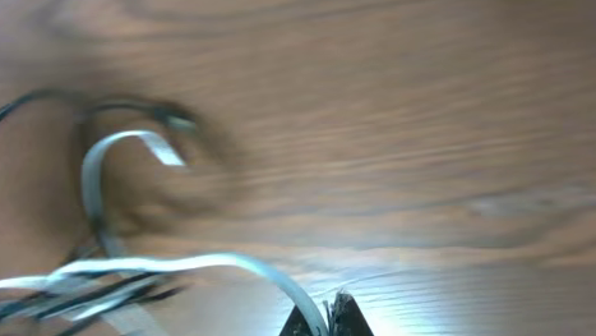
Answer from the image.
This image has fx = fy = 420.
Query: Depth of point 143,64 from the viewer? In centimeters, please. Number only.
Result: 35.9
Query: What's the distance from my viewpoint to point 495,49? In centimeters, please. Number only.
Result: 27.9
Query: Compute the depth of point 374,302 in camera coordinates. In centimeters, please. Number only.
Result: 30.6
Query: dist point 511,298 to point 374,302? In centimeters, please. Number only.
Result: 9.6
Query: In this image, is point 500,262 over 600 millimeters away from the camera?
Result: nope
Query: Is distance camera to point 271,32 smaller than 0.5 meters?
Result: yep
